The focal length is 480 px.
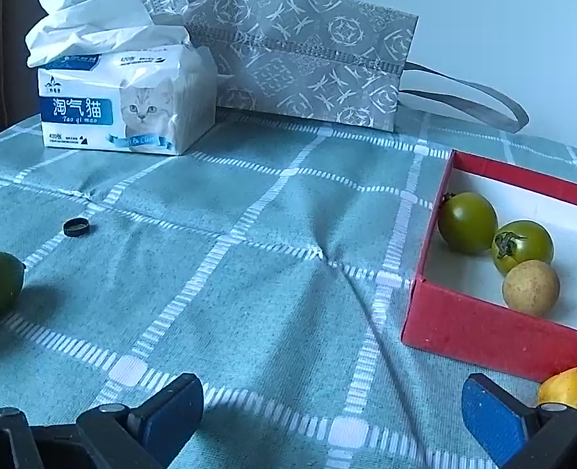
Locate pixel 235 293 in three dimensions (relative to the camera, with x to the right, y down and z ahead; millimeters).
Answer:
(-25, 27, 223)

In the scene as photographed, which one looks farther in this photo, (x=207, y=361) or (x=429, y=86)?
(x=429, y=86)

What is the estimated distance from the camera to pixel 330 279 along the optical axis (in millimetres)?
233

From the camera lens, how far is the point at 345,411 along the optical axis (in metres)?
0.164

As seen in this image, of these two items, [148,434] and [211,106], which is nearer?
[148,434]

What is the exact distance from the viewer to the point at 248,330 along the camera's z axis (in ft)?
0.654

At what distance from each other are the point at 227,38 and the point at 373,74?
0.144m

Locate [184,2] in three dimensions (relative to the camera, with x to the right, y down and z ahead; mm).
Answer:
(-103, -223, 417)

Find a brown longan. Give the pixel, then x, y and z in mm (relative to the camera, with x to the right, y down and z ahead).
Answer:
[531, 288], at (113, 24, 202)

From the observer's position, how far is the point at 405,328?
0.636 ft

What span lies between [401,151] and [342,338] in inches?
9.87

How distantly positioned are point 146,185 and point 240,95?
168 millimetres

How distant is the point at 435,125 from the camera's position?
494 millimetres

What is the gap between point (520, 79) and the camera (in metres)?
0.634

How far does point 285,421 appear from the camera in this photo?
0.521 ft

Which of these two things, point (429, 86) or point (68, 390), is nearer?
point (68, 390)

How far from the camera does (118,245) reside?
0.247 meters

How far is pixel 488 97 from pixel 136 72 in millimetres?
380
